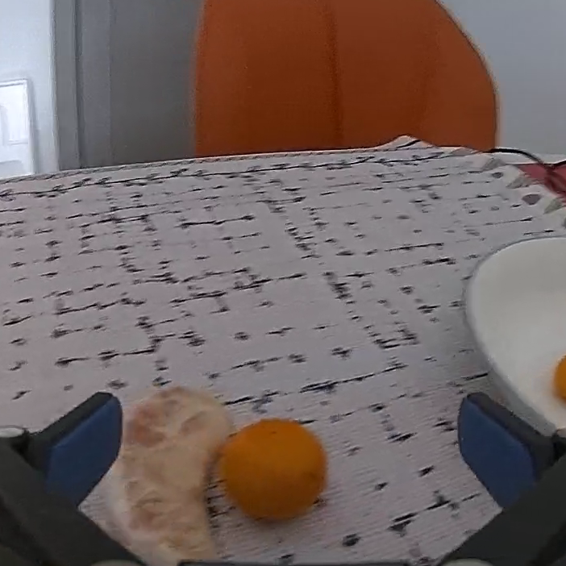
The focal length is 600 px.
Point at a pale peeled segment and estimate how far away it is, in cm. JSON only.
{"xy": [166, 475], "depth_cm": 20.4}
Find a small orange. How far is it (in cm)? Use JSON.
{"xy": [272, 468], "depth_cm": 19.7}
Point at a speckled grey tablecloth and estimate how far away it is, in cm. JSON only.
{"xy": [57, 269], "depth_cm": 33.3}
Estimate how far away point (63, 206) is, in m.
0.410
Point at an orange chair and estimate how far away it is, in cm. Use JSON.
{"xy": [339, 64], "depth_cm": 81.3}
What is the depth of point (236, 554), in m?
0.193
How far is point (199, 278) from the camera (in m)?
0.342
